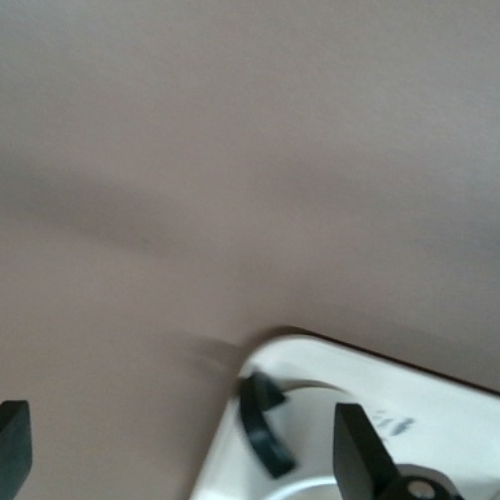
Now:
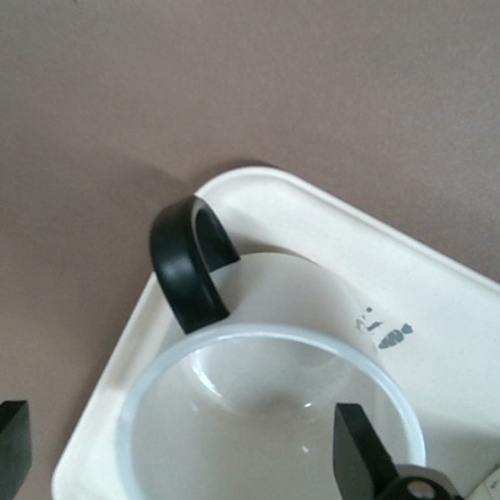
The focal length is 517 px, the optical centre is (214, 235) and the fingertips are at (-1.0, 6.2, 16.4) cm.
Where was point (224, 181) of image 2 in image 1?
[268, 346]
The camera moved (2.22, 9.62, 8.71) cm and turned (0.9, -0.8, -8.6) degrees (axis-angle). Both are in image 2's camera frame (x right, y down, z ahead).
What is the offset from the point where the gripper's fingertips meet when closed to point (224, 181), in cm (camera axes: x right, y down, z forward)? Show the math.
Match in image 1: (268, 346)
Lens distortion: small
Without the rotation = (268, 346) rotated by (-0.9, 0.8, 8.6) degrees = (258, 362)
Shift in y = 362 - 181 = 181 px
Pixels from centre = 362 - 235 = 127 px
Depth = (focal length * move down - pixels from centre * move ahead) / shift = (517 * 9.62 - 127 * 8.71) / 181 = (4973.54 - 1106.17) / 181 = 3867.37 / 181 = 21.4 cm
Right of the camera = (x - centre x) * depth / focal length = (224 - 214) * 21.4 / 517 = 0.4 cm
Down from the camera = (y - centre y) * depth / focal length = (181 - 235) * 21.4 / 517 = -2.2 cm
From the fingertips = (right, down, depth) - fingertips = (0.4, -2.2, 21.4) - (-1.0, 6.2, 16.4) = (1.4, -8.4, 5.0) cm
Between the fingers? no
